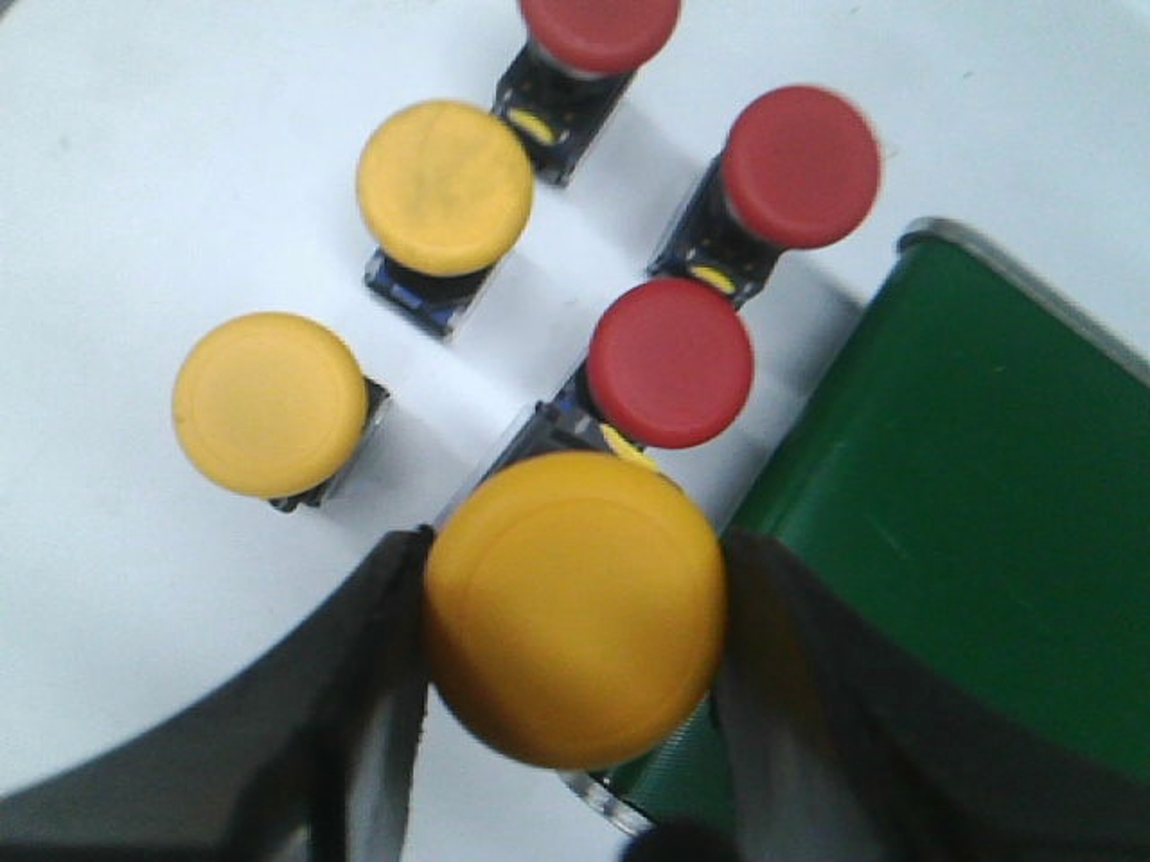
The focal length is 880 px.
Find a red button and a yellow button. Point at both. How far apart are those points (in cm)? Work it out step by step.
Red button: pixel (669, 358), depth ≈ 19.5 cm
Yellow button: pixel (444, 180), depth ≈ 19.1 cm
Offset across the image ≈ 6.2 cm
Depth offset = 19.5 − 19.1 = 0.4 cm
Distance = √(offset across the image² + depth offset²) = √(6.2² + 0.4²) = 6.2 cm
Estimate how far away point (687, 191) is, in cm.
27.9
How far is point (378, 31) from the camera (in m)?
0.270
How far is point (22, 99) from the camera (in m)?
0.252
